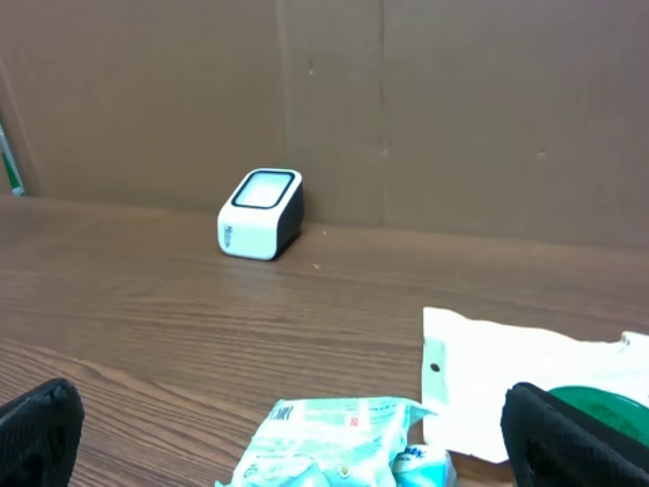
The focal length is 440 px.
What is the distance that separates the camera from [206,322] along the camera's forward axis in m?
0.446

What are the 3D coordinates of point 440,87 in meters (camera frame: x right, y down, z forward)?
(0.140, -0.191, 0.544)

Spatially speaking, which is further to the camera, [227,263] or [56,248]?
[56,248]

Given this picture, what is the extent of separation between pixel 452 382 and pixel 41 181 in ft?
3.086

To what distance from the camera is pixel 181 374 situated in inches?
14.81

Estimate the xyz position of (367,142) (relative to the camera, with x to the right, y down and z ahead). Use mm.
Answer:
(57, -138, 605)

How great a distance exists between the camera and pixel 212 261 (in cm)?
57.2

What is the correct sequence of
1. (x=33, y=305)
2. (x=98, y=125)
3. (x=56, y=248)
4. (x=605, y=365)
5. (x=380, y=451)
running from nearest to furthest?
(x=380, y=451), (x=605, y=365), (x=33, y=305), (x=56, y=248), (x=98, y=125)

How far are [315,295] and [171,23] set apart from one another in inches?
18.60

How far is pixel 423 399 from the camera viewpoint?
32.5cm

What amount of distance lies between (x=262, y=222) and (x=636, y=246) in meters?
0.446

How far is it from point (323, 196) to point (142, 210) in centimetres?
34.2

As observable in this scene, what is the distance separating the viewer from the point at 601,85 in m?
0.488

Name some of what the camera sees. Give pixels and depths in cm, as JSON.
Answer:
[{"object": "scanner", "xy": [260, 211], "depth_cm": 56.0}, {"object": "teal packet", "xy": [338, 440], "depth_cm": 26.1}]

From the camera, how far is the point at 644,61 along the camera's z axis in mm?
467

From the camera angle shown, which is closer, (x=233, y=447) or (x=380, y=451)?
(x=380, y=451)

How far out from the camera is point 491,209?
0.582m

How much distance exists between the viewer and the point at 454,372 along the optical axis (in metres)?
0.348
